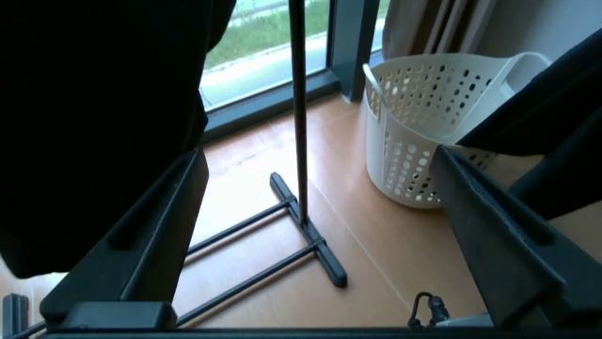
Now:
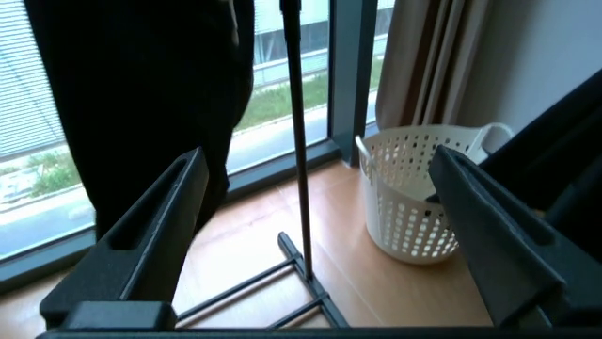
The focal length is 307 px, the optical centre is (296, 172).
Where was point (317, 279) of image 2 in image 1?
[312, 223]
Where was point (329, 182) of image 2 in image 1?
[326, 118]
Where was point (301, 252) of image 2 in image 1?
[295, 195]
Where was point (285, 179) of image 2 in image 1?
[278, 114]
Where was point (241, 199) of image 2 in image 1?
[229, 135]
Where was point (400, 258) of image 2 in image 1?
[402, 202]
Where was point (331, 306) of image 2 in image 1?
[327, 252]
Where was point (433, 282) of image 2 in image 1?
[434, 228]
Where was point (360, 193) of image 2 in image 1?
[360, 131]
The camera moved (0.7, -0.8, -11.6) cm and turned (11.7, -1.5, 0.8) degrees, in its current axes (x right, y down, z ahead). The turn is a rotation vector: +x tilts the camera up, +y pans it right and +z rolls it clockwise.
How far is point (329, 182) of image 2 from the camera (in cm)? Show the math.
Match in image 1: (326, 118)
Lens distortion: small
With the camera's turn undone = (326, 118) rotated by (-11.7, 1.5, -0.8) degrees = (333, 181)
Disparity in x = 333 - 329 = 4 px, too small to triangulate
Depth by eye: about 136.9 cm
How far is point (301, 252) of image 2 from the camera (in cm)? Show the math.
Match in image 1: (295, 195)
Lens distortion: small
With the camera's turn undone = (295, 195) rotated by (-11.7, 1.5, -0.8) degrees = (304, 260)
Disparity in y = 260 - 252 = 8 px, too small to triangulate
Depth by eye: about 108.6 cm
